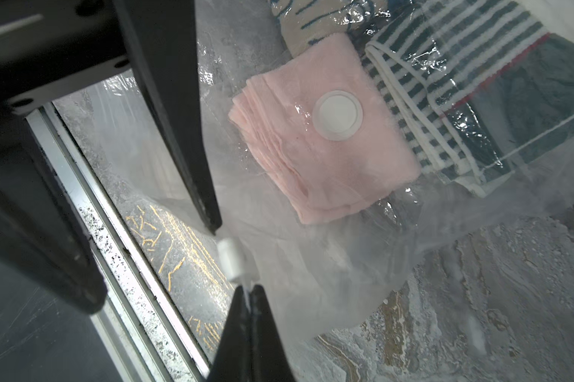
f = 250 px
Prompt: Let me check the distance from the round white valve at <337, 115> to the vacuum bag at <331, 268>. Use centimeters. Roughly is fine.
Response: 16

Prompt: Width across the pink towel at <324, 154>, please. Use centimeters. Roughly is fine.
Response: 15

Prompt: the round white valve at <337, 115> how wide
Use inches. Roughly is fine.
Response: 2

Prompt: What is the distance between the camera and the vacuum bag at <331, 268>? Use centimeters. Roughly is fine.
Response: 29

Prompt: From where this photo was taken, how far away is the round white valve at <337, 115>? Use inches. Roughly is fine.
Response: 11

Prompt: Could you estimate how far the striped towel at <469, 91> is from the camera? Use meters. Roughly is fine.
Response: 0.30

